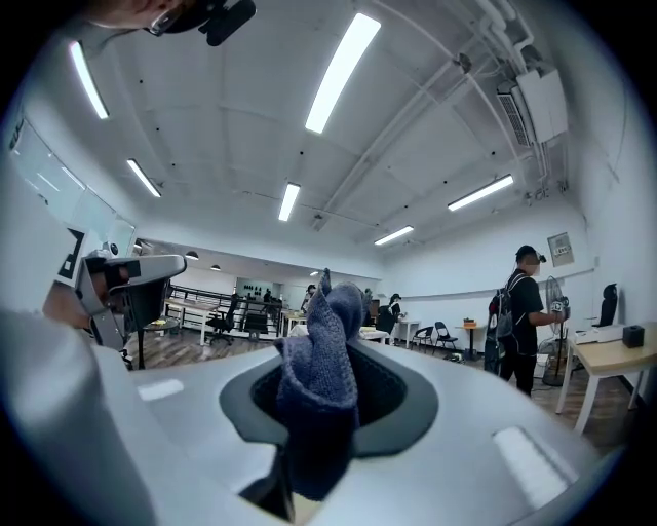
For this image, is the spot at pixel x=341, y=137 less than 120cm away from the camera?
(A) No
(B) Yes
(A) No
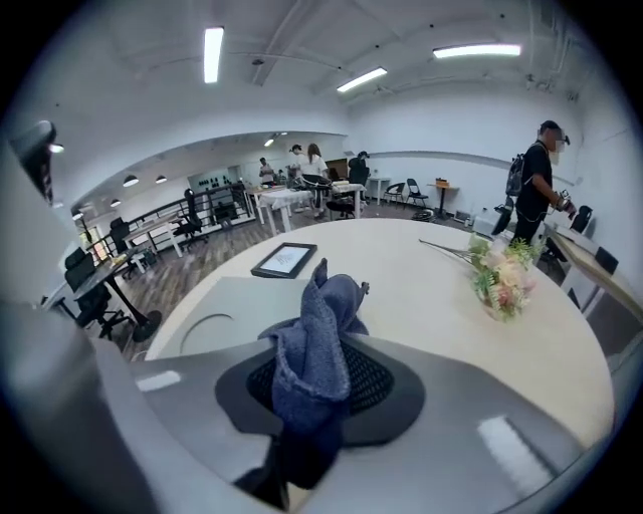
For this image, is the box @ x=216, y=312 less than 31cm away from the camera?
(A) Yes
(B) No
(A) Yes
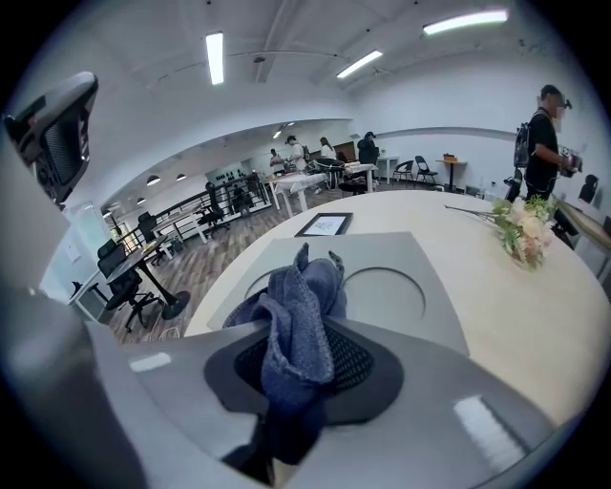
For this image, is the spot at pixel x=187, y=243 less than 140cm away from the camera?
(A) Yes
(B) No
(B) No
